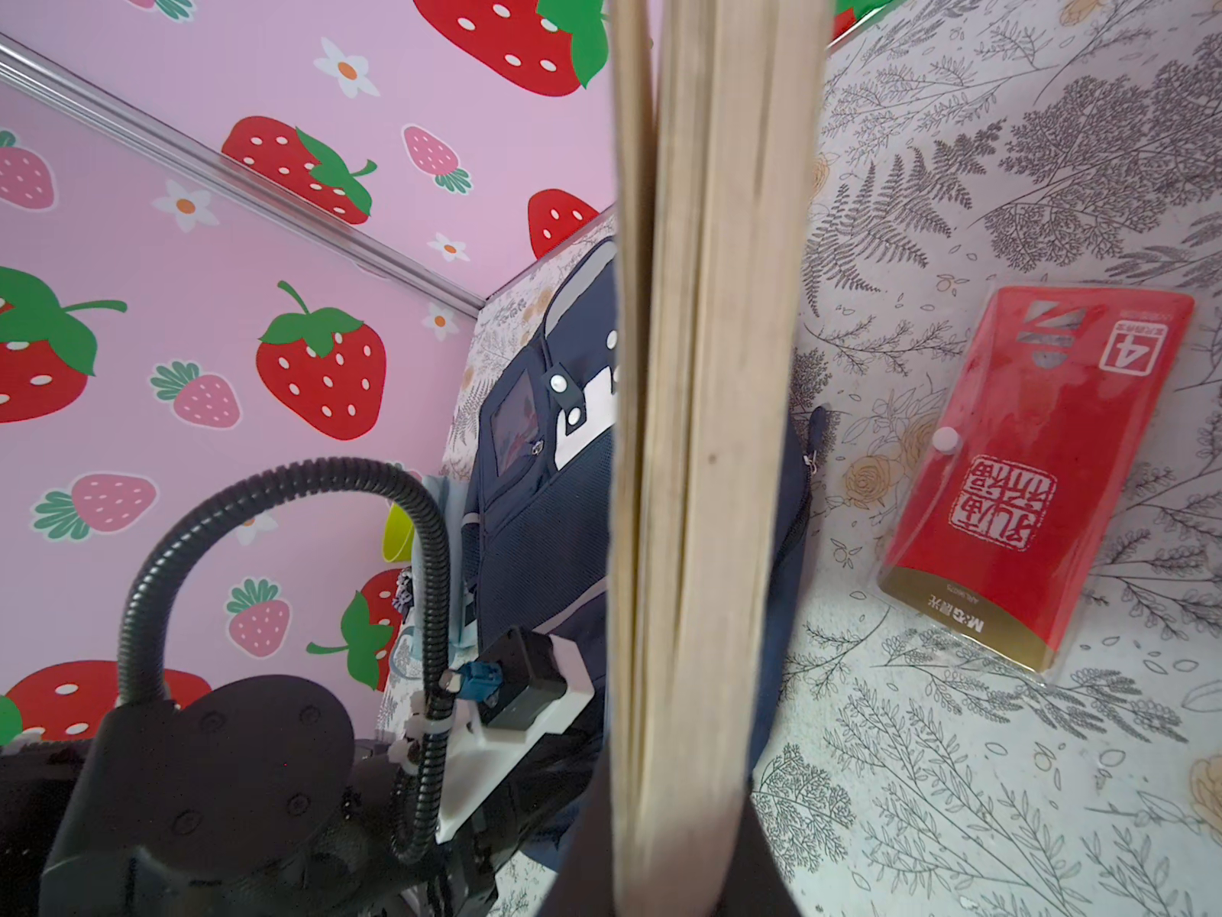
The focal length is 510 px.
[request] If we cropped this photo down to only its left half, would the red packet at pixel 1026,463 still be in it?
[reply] no
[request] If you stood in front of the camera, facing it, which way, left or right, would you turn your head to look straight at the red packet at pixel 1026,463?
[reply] left
